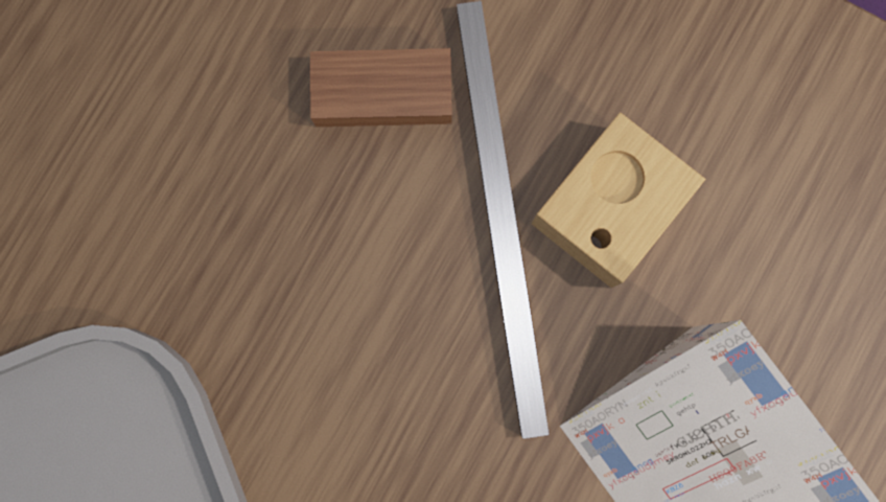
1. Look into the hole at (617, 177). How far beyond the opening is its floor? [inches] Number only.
0.2
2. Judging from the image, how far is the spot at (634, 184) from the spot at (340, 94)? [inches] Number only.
6.0
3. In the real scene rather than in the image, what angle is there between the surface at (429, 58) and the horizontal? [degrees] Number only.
0
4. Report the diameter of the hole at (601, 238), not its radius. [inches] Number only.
0.4
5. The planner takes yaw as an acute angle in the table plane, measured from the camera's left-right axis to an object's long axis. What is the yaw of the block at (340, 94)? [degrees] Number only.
1
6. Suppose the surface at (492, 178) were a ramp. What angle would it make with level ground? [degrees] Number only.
0
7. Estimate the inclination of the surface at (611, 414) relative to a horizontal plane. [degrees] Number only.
43
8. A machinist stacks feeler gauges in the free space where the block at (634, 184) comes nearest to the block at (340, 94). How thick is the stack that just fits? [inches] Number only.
2.5
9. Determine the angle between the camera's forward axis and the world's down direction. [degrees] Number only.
7
